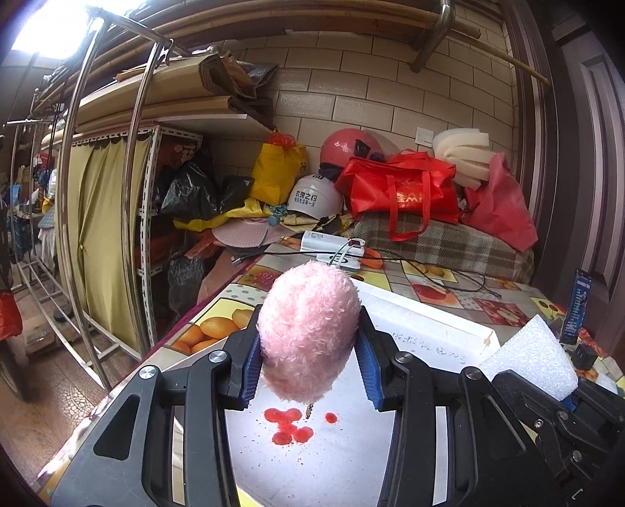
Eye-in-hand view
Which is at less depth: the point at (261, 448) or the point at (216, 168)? the point at (261, 448)
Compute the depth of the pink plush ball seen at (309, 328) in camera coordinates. about 3.3 in
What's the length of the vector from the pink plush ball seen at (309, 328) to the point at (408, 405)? about 1.7 in
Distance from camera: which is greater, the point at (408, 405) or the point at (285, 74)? the point at (285, 74)
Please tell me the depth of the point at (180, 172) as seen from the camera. about 31.4 in
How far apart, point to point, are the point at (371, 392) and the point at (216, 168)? about 47.7 in
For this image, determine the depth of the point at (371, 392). about 2.8 in
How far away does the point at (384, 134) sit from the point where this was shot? about 37.8 in
